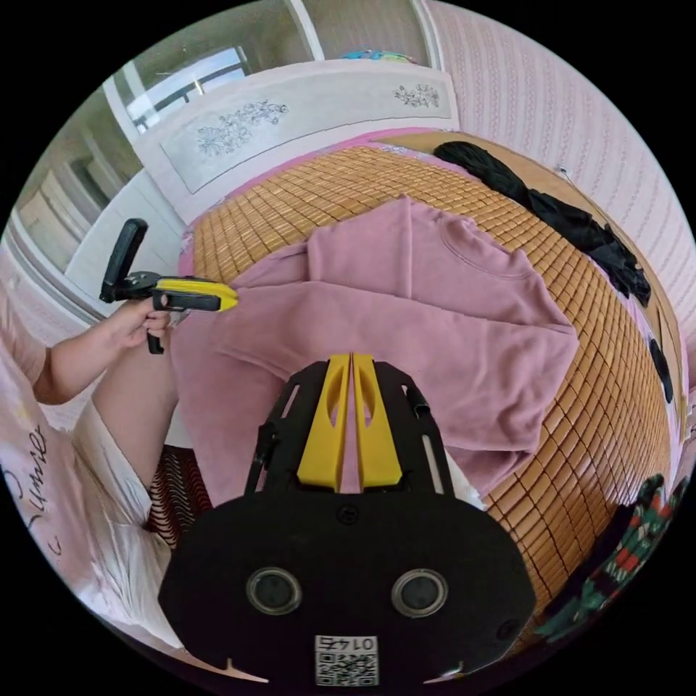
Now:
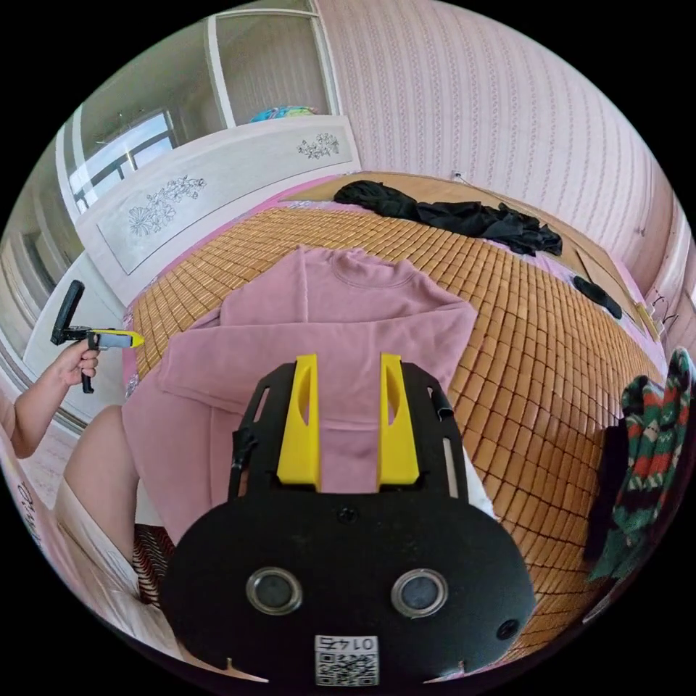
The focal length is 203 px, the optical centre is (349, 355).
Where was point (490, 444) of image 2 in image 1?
[547, 479]
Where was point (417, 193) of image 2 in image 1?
[524, 175]
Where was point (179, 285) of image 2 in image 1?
[251, 209]
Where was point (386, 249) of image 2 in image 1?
[496, 228]
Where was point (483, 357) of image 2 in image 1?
[569, 392]
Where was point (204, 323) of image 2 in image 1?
[283, 258]
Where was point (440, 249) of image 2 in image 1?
[550, 250]
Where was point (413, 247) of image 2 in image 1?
[524, 237]
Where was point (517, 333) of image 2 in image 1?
[600, 378]
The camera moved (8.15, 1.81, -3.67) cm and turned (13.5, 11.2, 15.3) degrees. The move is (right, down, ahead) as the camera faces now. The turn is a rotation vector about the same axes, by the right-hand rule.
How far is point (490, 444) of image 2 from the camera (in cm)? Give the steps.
Match in image 1: (547, 479)
Lens distortion: too large to triangulate
Depth: about 20.5 cm
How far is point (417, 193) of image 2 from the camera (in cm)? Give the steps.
Match in image 1: (524, 175)
Lens distortion: too large to triangulate
Depth: about 77.2 cm
